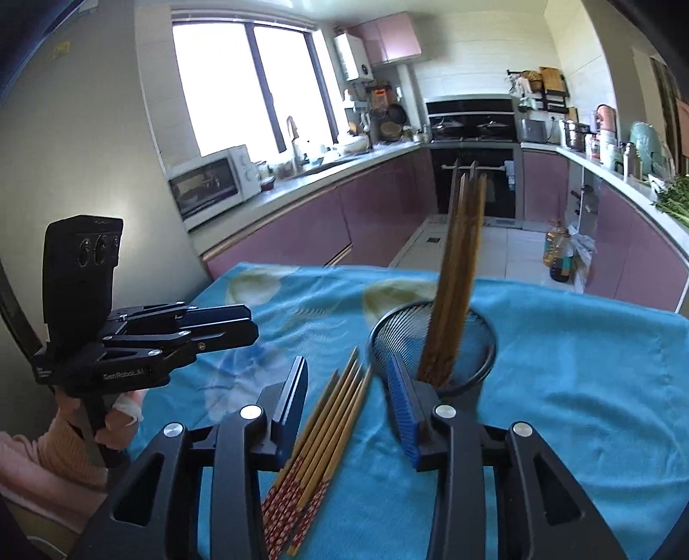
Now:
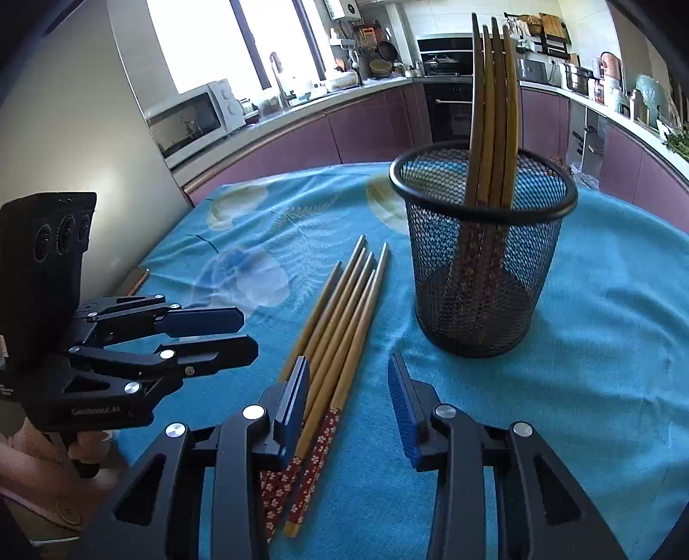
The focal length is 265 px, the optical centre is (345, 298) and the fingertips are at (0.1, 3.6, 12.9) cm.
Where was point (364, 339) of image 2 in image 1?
[349, 434]
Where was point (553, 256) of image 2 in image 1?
[504, 368]
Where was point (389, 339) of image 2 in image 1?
[366, 435]
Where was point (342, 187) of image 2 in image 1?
[343, 293]
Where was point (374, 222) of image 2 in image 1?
[366, 333]
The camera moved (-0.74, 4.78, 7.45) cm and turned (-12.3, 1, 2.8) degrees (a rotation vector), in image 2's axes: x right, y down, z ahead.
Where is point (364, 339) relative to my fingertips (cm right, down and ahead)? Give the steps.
In image 1: (349, 434)
Lens distortion: too large to triangulate
Estimated depth ~ 16.9 cm
Right of the camera = (x - centre x) * depth / focal length = (364 - 345) * 16.9 / 265 = 1.2 cm
Down from the camera = (y - centre y) * depth / focal length = (339 - 298) * 16.9 / 265 = 2.6 cm
From the fingertips = (right, down, depth) - fingertips = (1.2, 2.6, 16.9) - (0.1, 3.6, 12.9) = (1.1, -1.0, 4.0) cm
Is that point where the fingertips would close? no
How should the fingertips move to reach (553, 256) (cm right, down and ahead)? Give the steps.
In image 1: (504, 368)
Lens distortion: too large to triangulate
Estimated depth ~ 16.6 cm
Right of the camera ~ 17.1 cm
Down from the camera ~ -3.4 cm
From the fingertips = (right, down, depth) - fingertips = (17.1, -3.4, 16.6) - (0.1, 3.6, 12.9) = (17.0, -7.0, 3.7) cm
Is that point where the fingertips would close? no
